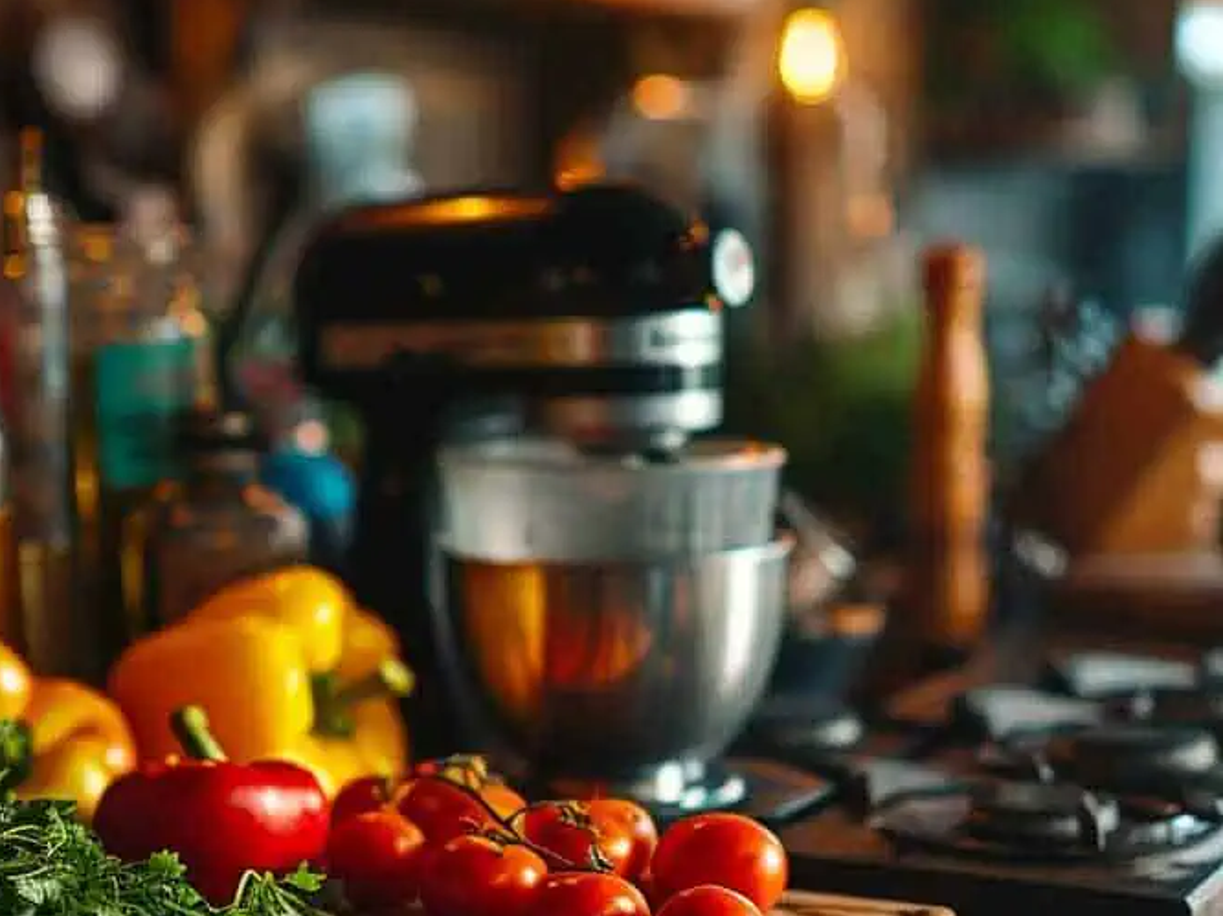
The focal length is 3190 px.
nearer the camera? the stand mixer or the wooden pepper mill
the stand mixer
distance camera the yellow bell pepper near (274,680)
1.50 m
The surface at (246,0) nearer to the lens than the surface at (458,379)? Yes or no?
no
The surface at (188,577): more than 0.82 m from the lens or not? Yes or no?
yes
